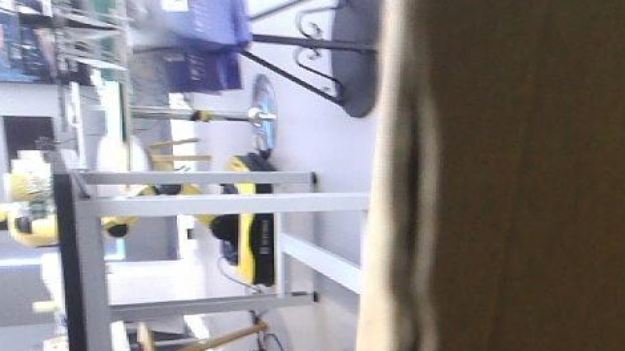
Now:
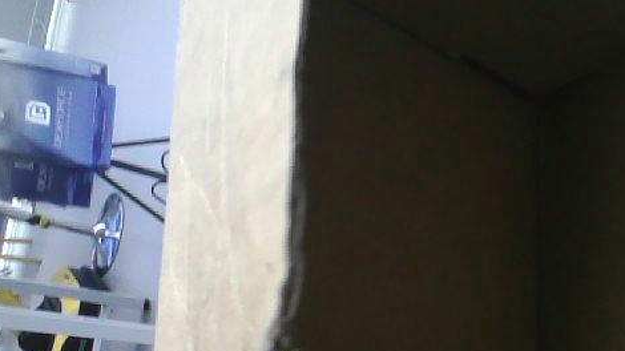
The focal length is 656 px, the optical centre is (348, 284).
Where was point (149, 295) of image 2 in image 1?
[314, 168]
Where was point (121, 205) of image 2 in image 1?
[269, 86]
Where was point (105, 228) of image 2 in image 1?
[259, 111]
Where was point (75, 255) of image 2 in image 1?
[239, 144]
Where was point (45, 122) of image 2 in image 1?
[184, 9]
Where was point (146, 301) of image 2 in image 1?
[313, 174]
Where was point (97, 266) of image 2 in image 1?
[261, 150]
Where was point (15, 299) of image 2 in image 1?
[197, 190]
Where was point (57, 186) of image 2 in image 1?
[210, 72]
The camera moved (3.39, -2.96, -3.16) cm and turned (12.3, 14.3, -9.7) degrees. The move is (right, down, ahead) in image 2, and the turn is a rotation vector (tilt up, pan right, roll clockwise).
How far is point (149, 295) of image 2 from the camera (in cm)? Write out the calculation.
In image 1: (314, 168)
Lens distortion: small
Corrected for the turn = (314, 168) rotated by (-12.3, -14.3, 9.7) degrees = (155, 290)
Parallax in x = 155 − 149 = 6 px, too small to triangulate
Estimated depth ≈ 286.7 cm
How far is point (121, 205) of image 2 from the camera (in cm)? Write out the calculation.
In image 1: (269, 86)
Lens distortion: small
Corrected for the turn = (269, 86) rotated by (-12.3, -14.3, 9.7) degrees = (126, 201)
Parallax in x = 126 − 121 = 5 px, too small to triangulate
Estimated depth ≈ 327.0 cm
